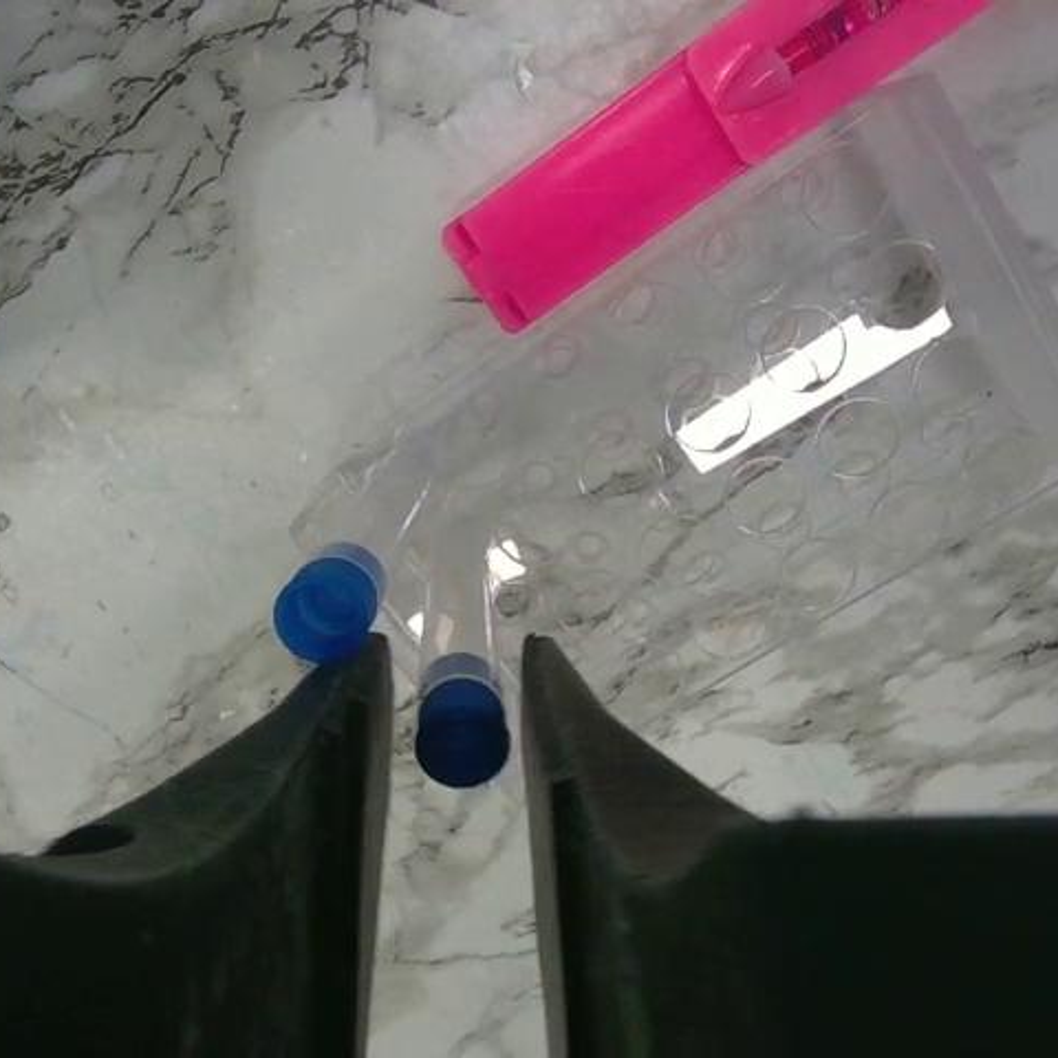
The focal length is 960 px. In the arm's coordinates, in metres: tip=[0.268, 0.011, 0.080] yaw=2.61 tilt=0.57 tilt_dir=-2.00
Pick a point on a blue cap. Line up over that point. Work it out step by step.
Blue cap: at (336, 585)
Spot straight below the gripper: (454, 655)
Error right in the image ≈ -0.015 m
Error up in the image ≈ 0.017 m
Image right, in the arm's axes = (cos(yaw), sin(yaw)) = (cos(2.61), sin(2.61)) = (-0.862, 0.507)
Image up, in the arm's axes = (-sin(yaw), cos(yaw)) = (-0.507, -0.862)
Move = error right × image right + error up × image up = -0.015 × (-0.862, 0.507) + 0.017 × (-0.507, -0.862) = (0.004, -0.022) m
Target = tip + move = (0.268, 0.011) + (0.004, -0.022) = (0.272, -0.011) m
Length of the move = √(0.004² + (-0.022)²) = 0.022 m
Lined up before moving (within 0.02 m)? 0.022 ≥ 0.02, so no
